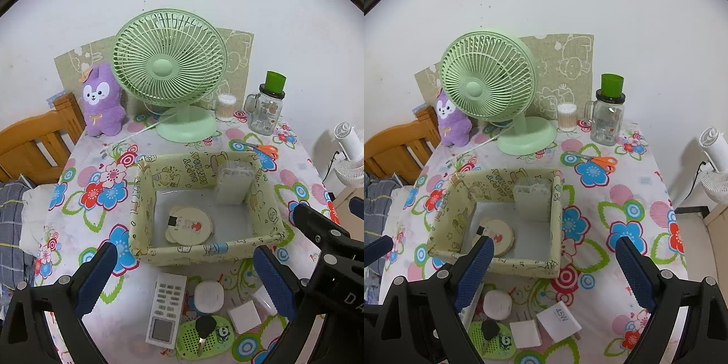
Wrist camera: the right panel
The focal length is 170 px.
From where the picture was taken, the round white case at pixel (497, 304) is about 21 cm away.
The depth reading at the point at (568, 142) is 46 cm.
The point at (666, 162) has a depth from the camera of 64 cm.
